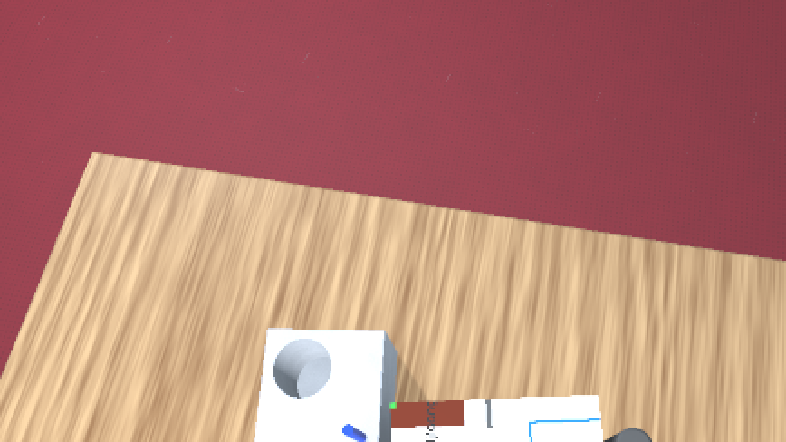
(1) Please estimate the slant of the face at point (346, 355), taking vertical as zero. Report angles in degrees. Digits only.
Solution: 90
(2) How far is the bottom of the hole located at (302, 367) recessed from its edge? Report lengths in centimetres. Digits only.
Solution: 5.9
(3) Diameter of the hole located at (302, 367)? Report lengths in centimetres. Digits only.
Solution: 3.3
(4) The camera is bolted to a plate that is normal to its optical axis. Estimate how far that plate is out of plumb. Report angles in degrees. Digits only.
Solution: 69
